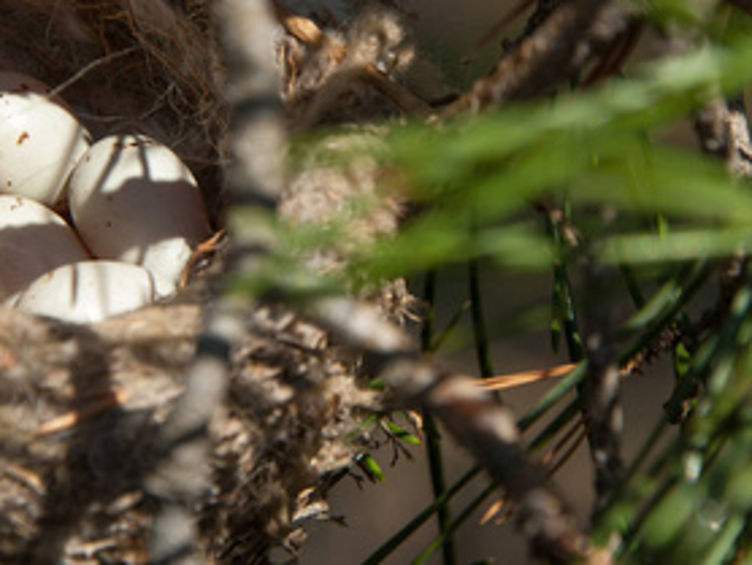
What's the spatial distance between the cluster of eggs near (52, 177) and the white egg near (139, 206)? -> It comes to 15 mm.
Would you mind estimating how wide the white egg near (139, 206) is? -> I'd say 13 mm.
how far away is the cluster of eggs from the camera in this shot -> The cluster of eggs sits about 187 mm away.
